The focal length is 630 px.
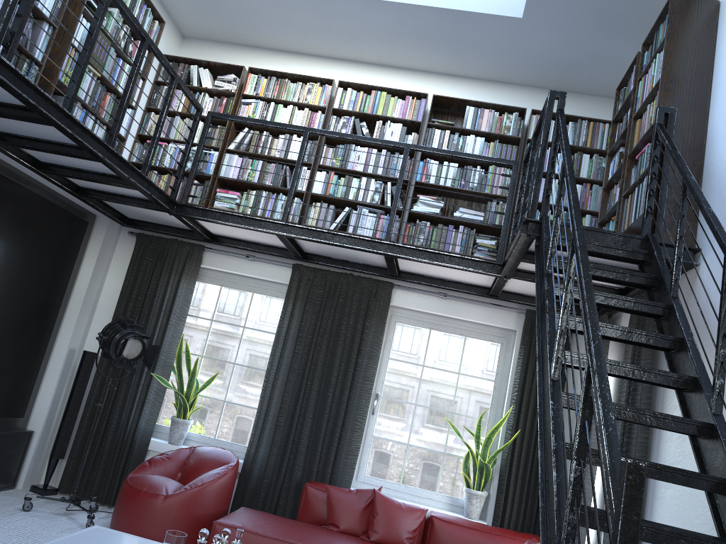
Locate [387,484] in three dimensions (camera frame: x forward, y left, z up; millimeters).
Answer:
(5348, -208, -2028)

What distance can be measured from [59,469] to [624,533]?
18.2 feet

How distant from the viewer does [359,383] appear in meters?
5.34

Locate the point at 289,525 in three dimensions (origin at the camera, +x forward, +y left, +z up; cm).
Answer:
(447, 52, -199)

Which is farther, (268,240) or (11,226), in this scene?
(268,240)

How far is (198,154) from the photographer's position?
16.9 feet

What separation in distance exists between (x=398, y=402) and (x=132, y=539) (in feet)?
8.10

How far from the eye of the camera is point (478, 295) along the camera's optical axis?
5.51 metres

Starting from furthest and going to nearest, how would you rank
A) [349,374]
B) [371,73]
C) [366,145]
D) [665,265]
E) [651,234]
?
[371,73], [366,145], [349,374], [651,234], [665,265]

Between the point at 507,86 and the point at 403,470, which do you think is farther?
the point at 507,86

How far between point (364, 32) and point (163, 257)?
2778 mm

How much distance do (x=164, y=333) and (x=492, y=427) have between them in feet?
9.89

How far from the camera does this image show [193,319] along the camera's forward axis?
19.4ft

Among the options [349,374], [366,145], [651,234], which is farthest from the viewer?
[366,145]

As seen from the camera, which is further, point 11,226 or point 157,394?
point 157,394

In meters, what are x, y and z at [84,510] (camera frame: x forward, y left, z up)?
(4.67, 2.08, -1.96)

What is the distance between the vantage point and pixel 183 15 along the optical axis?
6.14 m

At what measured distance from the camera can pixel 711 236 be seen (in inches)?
130

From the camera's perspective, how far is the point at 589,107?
5899 mm

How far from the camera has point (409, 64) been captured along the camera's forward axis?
20.0 feet

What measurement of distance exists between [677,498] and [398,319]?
2.92 m

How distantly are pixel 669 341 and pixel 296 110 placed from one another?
4.14m

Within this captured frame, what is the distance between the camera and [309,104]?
5.88m
